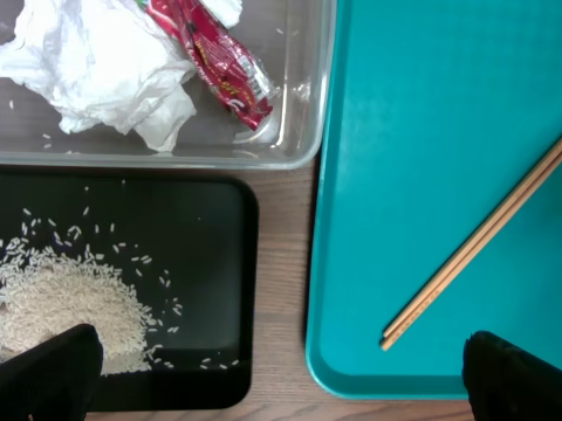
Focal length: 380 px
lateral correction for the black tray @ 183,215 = left
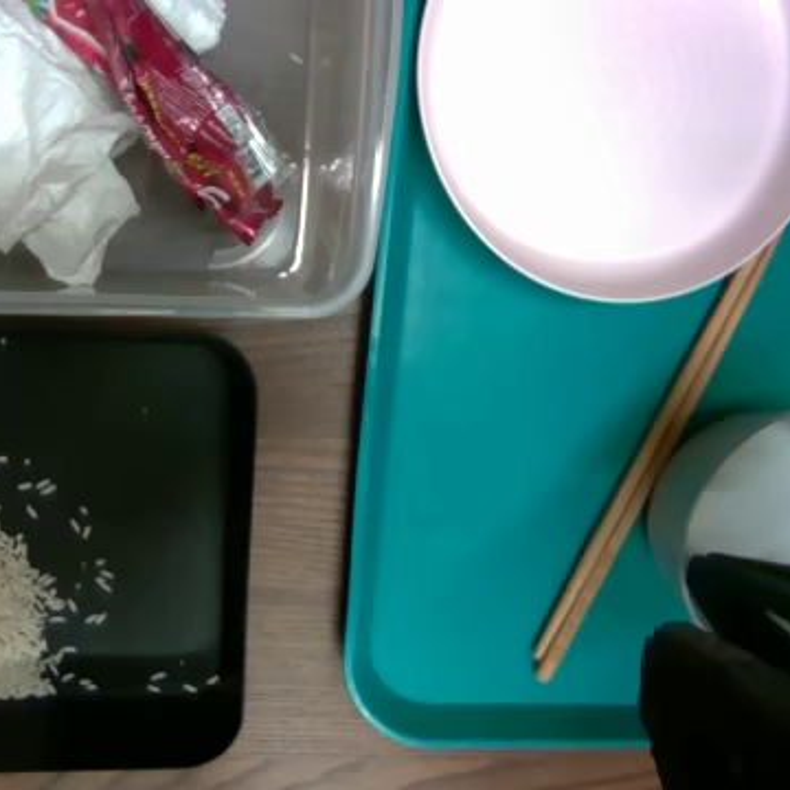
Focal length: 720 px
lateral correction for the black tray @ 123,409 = left
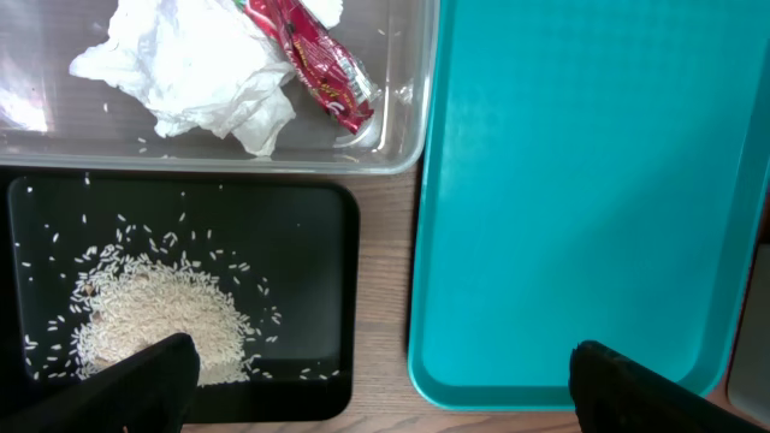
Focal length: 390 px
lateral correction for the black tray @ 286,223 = left
